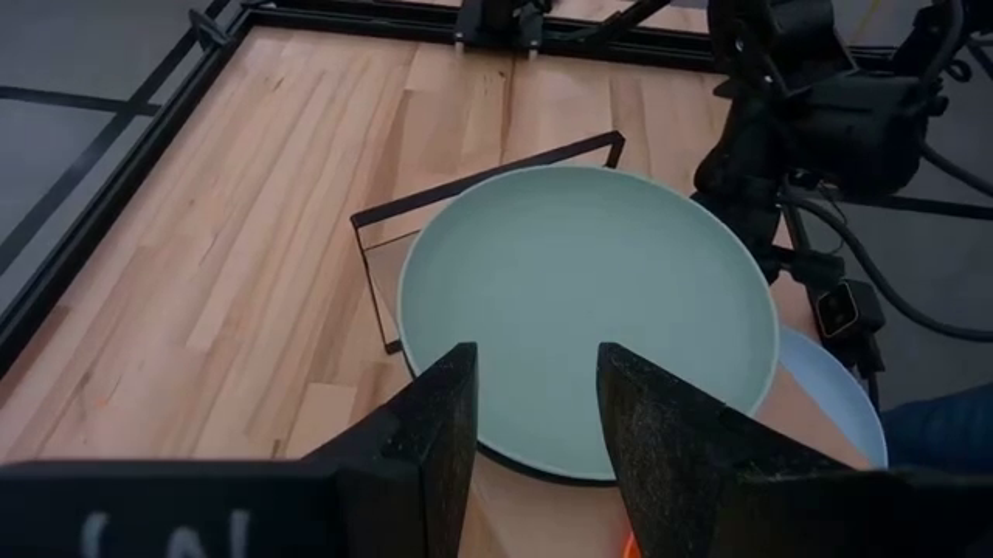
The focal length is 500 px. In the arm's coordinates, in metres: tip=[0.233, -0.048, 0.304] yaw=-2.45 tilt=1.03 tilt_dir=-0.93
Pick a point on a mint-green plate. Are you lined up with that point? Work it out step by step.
Mint-green plate: at (590, 312)
Spot straight below the gripper: below the picture
Gap right in the picture: about 0.051 m
Gap up in the picture: about 0.111 m
Picture right, in the arm's axes = (cos(yaw), sin(yaw)) = (cos(-2.45), sin(-2.45)) = (-0.770, -0.638)
Picture up, in the arm's axes = (-sin(yaw), cos(yaw)) = (0.638, -0.770)
Move = gap right * picture right + gap up * picture up = 0.051 * (-0.770, -0.638) + 0.111 * (0.638, -0.770) = (0.032, -0.118) m
Goal = tip + move = (0.233, -0.048) + (0.032, -0.118) = (0.265, -0.166) m
Length of the move = sqrt(0.032^2 + (-0.118)^2) = 0.122 m
Lined up (within 0.02 m)? 0.122 >= 0.02, so no
